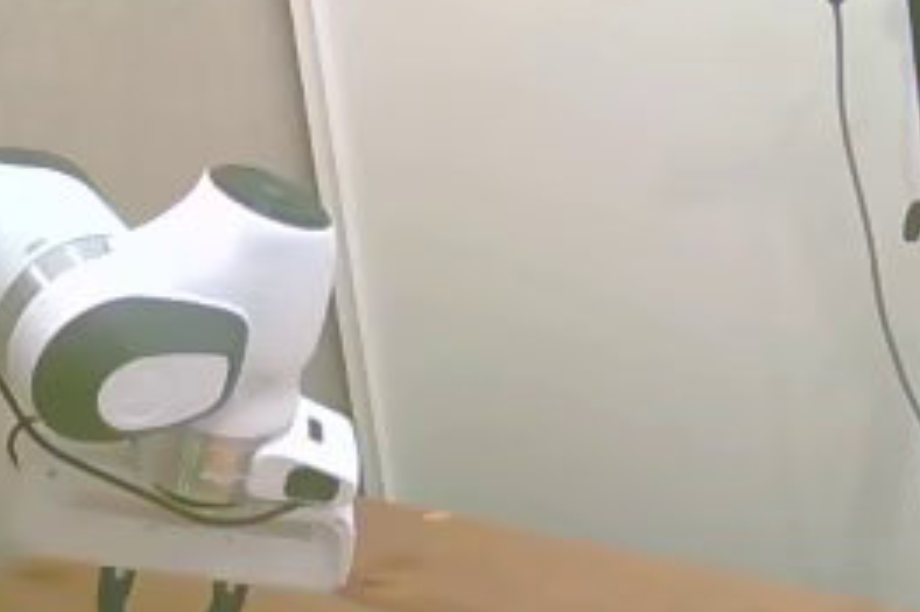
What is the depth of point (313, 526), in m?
0.809
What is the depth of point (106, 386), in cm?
64.7
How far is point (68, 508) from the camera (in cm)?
78.0
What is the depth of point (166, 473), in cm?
75.2
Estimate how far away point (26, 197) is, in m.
0.700
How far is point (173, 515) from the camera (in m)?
0.794
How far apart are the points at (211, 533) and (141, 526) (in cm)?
4.0
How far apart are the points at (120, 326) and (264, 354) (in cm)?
9.5
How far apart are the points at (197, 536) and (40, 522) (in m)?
0.089
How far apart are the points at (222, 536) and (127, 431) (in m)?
0.156
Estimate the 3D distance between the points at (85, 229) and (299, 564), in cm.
25.2
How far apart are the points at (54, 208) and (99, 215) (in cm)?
2.3
